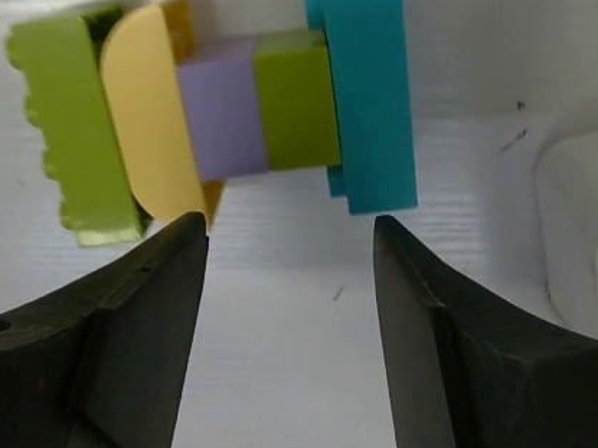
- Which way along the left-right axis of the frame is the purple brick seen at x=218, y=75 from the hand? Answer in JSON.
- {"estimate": "left"}
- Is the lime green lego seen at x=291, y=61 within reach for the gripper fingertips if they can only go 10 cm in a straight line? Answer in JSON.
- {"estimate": true}
